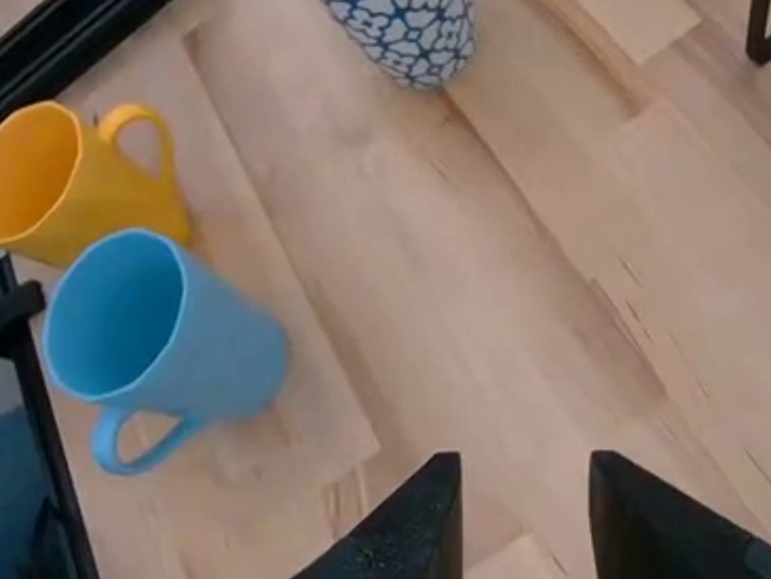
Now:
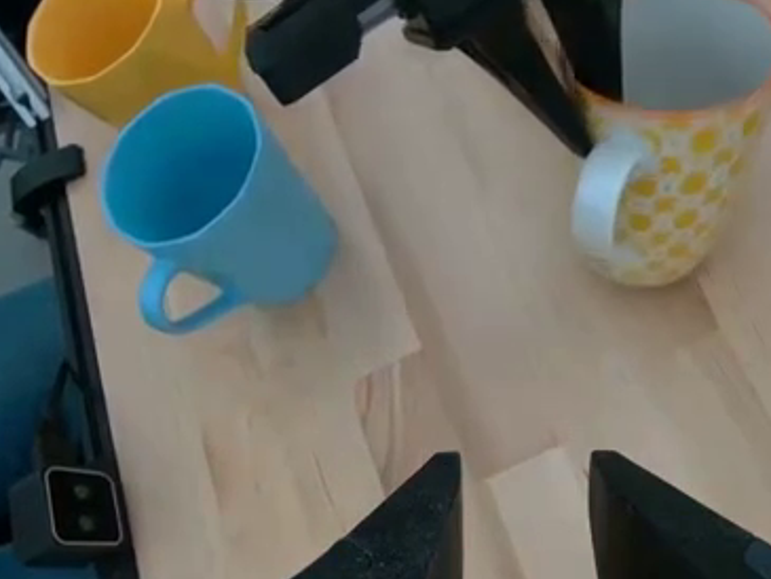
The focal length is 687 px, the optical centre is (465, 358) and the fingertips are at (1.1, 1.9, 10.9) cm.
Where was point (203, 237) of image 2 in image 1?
[144, 383]
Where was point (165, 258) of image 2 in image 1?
[113, 407]
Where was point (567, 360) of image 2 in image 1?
[523, 445]
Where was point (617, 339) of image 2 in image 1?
[570, 419]
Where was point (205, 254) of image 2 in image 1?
[151, 397]
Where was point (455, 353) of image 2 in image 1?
[415, 451]
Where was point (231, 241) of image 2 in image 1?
[177, 377]
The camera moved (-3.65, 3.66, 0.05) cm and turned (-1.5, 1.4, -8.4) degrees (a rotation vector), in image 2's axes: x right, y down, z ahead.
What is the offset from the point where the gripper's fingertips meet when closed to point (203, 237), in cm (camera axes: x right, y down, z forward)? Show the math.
Same point in image 1: (144, 383)
Lens distortion: small
Without the rotation = (144, 383) rotated by (1.5, -1.4, 8.4) degrees = (124, 316)
Shift in x = 124 − 203 = -79 px
Pixels from centre = 124 − 465 = -341 px
Depth = (focal length × move right − pixels from centre × move ahead) ÷ shift = (687 × (-3.65) − (-341) × 0.05) ÷ (-79) = (-2507.55 − (-17.05)) ÷ (-79) = -2490.5 ÷ (-79) = 31.5 cm
Right of the camera = (x − centre x) × depth ÷ focal length = (203 − 465) × 31.5 ÷ 687 = -12.0 cm
Down from the camera = (y − centre y) × depth ÷ focal length = (237 − 358) × 31.5 ÷ 687 = -5.5 cm
From the fingertips = (right, down, depth) − fingertips = (-12.0, -5.5, 31.5) − (1.1, 1.9, 10.9) = (-13.1, -7.4, 20.6) cm
Would the fingertips close on that exact spot? no
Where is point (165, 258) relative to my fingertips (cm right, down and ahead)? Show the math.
Same point in image 1: (113, 407)
Lens distortion: small
Without the rotation = (113, 407) rotated by (1.5, -1.4, 8.4) degrees = (90, 336)
Shift in y = 336 − 258 = 78 px
Pixels from centre = 336 − 358 = -22 px
Depth = (focal length × move down − pixels from centre × move ahead) ÷ shift = (687 × 3.66 − (-22) × 0.05) ÷ 78 = (2514.42 − (-1.1)) ÷ 78 = 2515.52 ÷ 78 = 32.3 cm
Right of the camera = (x − centre x) × depth ÷ focal length = (165 − 465) × 32.3 ÷ 687 = -14.1 cm
Down from the camera = (y − centre y) × depth ÷ focal length = (258 − 358) × 32.3 ÷ 687 = -4.7 cm
From the fingertips = (right, down, depth) − fingertips = (-14.1, -4.7, 32.3) − (1.1, 1.9, 10.9) = (-15.2, -6.6, 21.4) cm
Would the fingertips close on that exact spot? no
